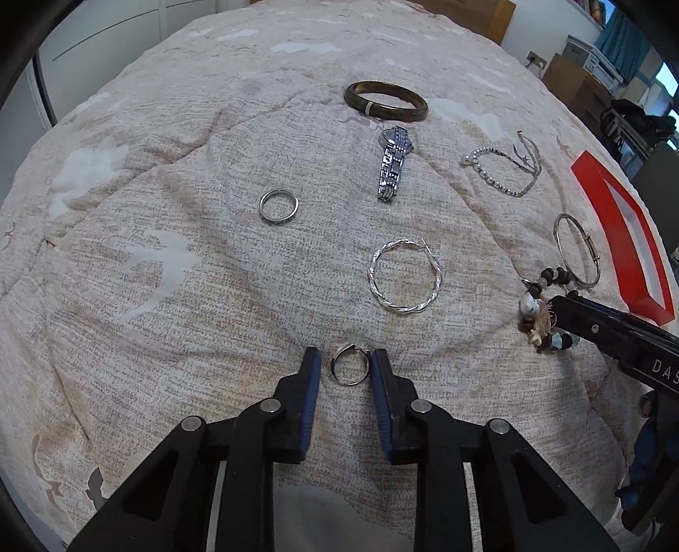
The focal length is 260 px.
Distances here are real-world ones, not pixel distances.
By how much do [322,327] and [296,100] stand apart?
0.168m

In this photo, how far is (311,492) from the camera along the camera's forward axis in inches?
3.07

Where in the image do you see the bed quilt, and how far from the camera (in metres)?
(170,263), 0.105 metres

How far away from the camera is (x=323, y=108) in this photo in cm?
15.8

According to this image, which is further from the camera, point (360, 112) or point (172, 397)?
point (360, 112)

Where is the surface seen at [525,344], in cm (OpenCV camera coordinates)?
(10.0, 3.0, 11.8)

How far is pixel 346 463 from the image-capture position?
0.086m

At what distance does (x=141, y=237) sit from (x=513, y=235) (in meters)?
0.218

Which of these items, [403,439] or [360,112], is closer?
[403,439]

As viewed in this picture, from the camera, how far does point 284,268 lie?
0.377 feet

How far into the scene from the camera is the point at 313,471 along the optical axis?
83 mm

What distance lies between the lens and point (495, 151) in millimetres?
175

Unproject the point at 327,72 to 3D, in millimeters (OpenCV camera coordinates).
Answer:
(-18, -222, 200)

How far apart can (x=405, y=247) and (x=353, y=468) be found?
105 millimetres

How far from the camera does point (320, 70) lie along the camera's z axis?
201 millimetres

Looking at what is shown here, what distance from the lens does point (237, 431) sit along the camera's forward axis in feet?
0.205

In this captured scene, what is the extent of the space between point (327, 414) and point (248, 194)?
112mm

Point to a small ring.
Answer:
(349, 365)

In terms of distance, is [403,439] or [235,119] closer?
[403,439]
